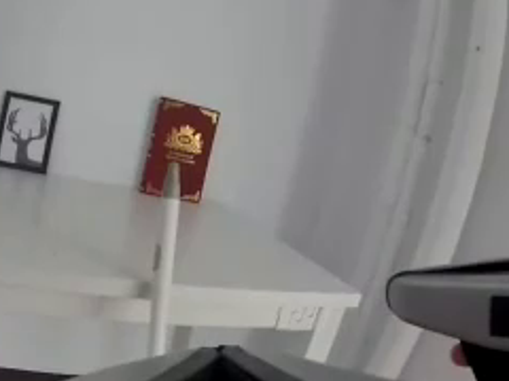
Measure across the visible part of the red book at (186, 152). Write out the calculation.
Real size ≈ 16.6 cm
Edges: (150, 144), (208, 157)
Apparent size = √((208 - 150)² + (157 - 144)²) = 59 px
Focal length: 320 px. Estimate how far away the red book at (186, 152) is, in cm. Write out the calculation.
Depth = focal length · real size / apparent size = 320 · 16.6 / 59 = 90.0 cm
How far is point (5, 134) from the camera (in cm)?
75.8
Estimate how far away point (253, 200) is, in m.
1.007
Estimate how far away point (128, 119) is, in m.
0.854
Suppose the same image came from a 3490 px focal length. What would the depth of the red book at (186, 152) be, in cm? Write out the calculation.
Depth = focal length · real size / apparent size = 3490 · 16.6 / 59 = 981.9 cm
